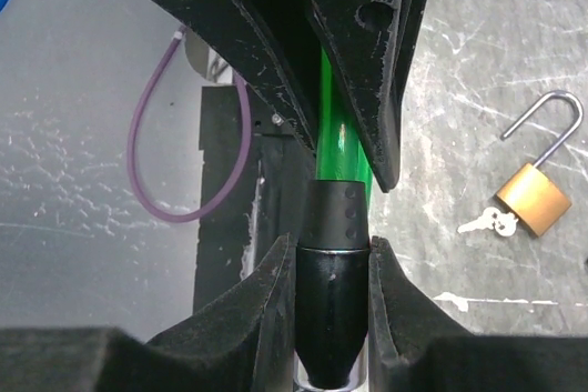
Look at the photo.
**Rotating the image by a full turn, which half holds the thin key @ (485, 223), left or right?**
right

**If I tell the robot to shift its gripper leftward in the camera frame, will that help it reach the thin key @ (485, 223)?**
no

